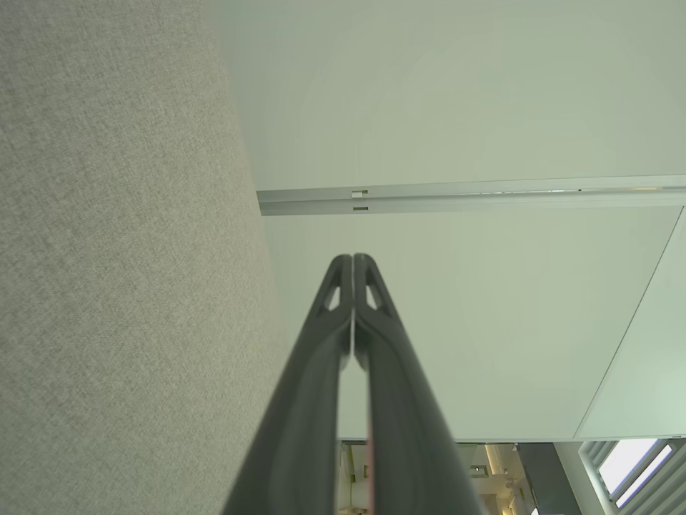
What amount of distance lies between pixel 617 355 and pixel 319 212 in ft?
3.24

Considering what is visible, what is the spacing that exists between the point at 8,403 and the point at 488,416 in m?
1.39

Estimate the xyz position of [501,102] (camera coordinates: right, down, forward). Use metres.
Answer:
(0.302, -0.294, 0.644)

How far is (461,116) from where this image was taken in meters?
0.67

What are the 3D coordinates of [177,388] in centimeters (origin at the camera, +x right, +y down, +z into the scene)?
(-11.7, 9.3, 24.6)

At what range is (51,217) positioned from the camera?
15.1 centimetres

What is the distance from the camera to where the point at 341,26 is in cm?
58.9

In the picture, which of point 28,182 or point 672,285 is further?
point 672,285

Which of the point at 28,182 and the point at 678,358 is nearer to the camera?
the point at 28,182

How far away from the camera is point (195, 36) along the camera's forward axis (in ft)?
0.91

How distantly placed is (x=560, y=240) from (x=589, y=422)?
2.741 ft

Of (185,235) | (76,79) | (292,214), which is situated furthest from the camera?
(292,214)

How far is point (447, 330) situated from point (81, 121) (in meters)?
1.00

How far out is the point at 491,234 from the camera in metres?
0.83

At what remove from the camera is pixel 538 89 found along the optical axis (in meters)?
0.63

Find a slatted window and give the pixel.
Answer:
[634,464]

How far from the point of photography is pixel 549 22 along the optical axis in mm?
562

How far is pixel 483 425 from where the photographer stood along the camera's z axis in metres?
1.28
